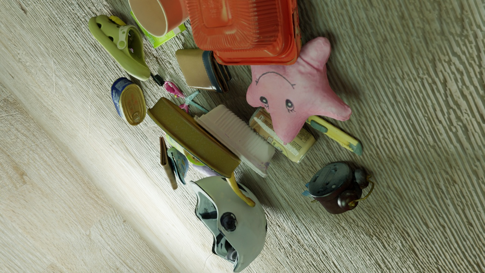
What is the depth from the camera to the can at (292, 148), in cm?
62.2
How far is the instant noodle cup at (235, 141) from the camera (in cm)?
68.9
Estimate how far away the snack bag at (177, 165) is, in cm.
94.3
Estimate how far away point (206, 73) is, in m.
0.666
